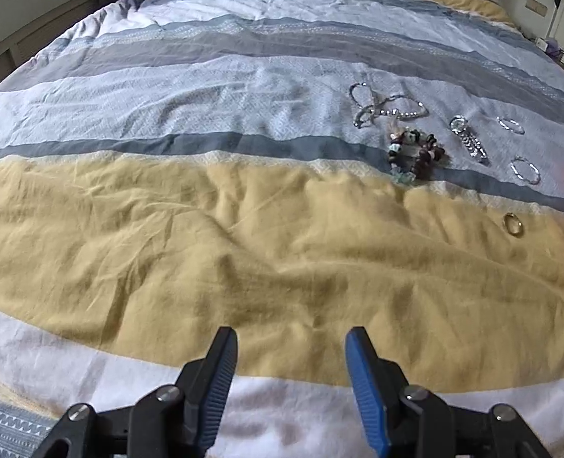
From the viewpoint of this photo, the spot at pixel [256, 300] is 6.8 inches away.
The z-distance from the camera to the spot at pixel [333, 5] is 24.8 inches.
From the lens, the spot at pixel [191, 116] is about 11.2 inches away.
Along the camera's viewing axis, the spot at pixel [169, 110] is 11.6 inches out.
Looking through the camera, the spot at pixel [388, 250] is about 7.4 inches away.
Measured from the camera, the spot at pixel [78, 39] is 22.2 inches away.
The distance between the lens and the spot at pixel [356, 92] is 12.4 inches.
